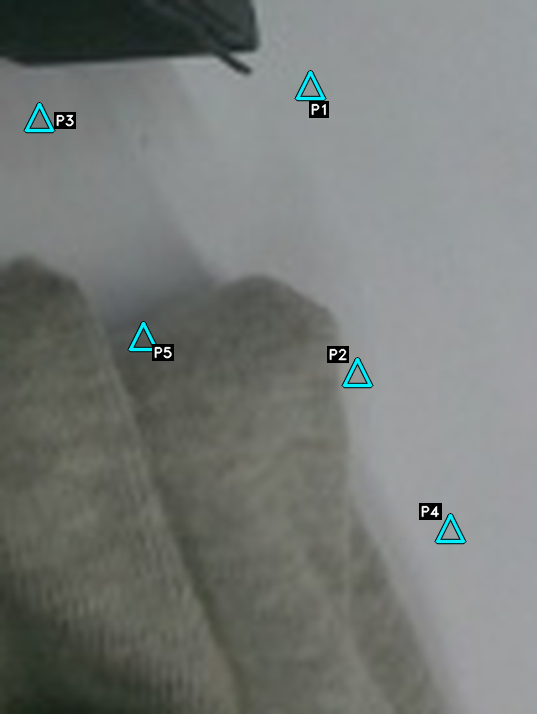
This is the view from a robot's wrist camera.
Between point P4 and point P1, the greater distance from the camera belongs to point P4.
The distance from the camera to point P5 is 10.2 centimeters.
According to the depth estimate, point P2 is 13.2 centimeters from the camera.
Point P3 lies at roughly 10.8 centimeters from the camera.
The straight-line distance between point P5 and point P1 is 3.7 centimeters.
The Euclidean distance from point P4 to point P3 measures 7.3 centimeters.
